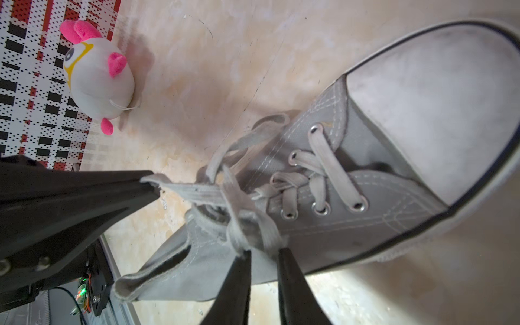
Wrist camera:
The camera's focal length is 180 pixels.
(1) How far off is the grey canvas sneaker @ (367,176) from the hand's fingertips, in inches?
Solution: 2.6
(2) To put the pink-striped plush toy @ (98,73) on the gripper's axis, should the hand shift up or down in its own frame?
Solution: up
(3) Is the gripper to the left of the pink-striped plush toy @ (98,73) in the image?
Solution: No
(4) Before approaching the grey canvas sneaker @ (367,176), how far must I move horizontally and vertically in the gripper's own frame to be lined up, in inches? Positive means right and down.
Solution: (1.9, -1.7)
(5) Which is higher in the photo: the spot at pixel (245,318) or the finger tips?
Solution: The finger tips
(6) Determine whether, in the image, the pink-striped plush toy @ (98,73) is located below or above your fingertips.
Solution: Above
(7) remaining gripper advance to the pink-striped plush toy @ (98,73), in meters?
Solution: 0.240
